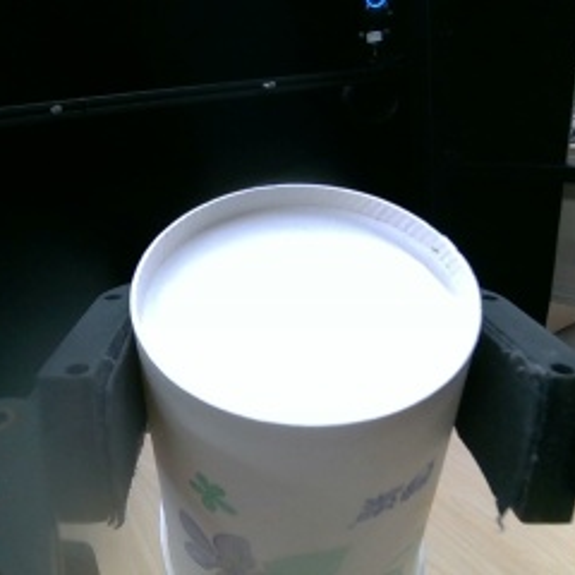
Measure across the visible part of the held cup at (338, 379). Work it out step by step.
True size ≈ 4.7 cm
Opposite edges: (144, 379), (465, 379)
Apparent size = 465 - 144 = 321 px
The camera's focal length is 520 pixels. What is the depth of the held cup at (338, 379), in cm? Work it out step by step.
Depth = focal length × true size / apparent size = 520 × 4.7 / 321 = 7.6 cm
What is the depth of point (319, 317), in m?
0.083
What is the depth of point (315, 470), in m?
0.070
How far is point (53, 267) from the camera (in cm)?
114.2
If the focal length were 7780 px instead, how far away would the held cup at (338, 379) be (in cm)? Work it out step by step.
Depth = focal length × true size / apparent size = 7780 × 4.7 / 321 = 113.9 cm
